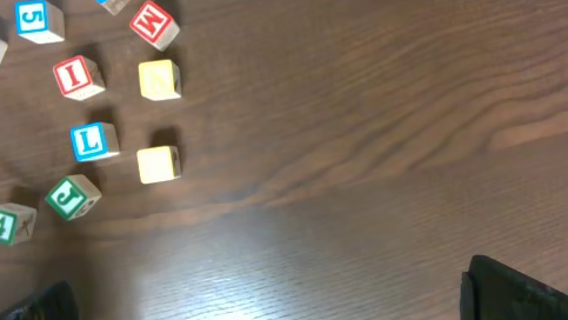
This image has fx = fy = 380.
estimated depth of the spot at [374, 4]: 37.4 centimetres
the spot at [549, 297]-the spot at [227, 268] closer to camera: The spot at [549, 297]
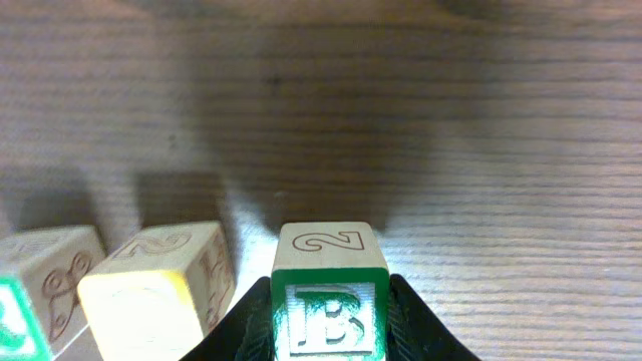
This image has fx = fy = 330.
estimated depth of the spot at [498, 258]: 11.4 centimetres
